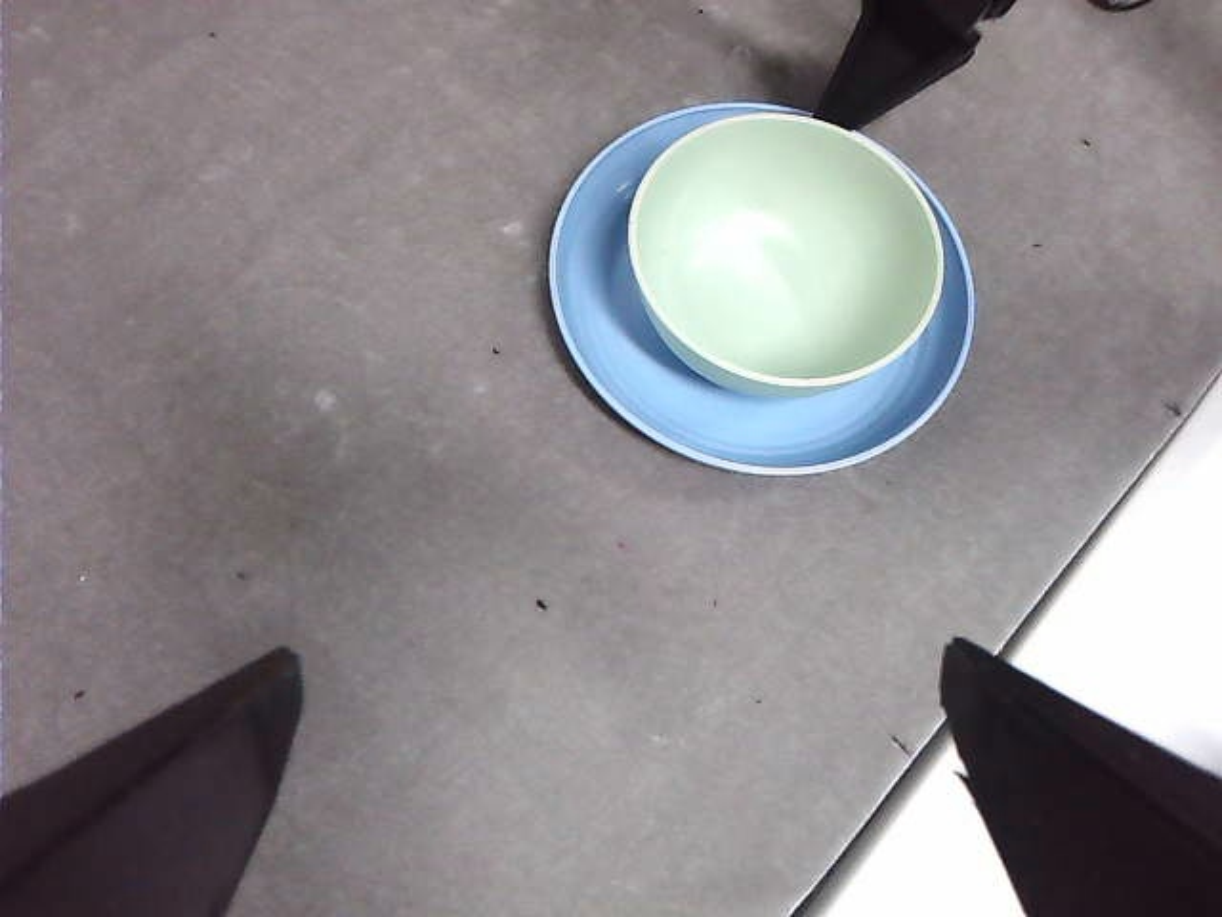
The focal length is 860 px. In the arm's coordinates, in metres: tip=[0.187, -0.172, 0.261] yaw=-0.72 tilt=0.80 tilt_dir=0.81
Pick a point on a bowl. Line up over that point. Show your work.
Bowl: pixel (783, 251)
Spot straight below the gripper: (610, 795)
Gap right in the picture ≈ 0.085 m
Gap up in the picture ≈ 0.247 m
Picture right, in the arm's axes = (cos(yaw), sin(yaw)) = (cos(-0.72), sin(-0.72)) = (0.752, -0.659)
Picture up, in the arm's axes = (-sin(yaw), cos(yaw)) = (0.659, 0.752)
Move = gap right × picture right + gap up × picture up = 0.085 × (0.752, -0.659) + 0.247 × (0.659, 0.752) = (0.227, 0.130) m
Goal = tip + move = (0.187, -0.172) + (0.227, 0.130) = (0.414, -0.042) m
Length of the move = √(0.227² + 0.130²) = 0.262 m
Already lined up (within 0.02 m)? 0.262 ≥ 0.02, so no
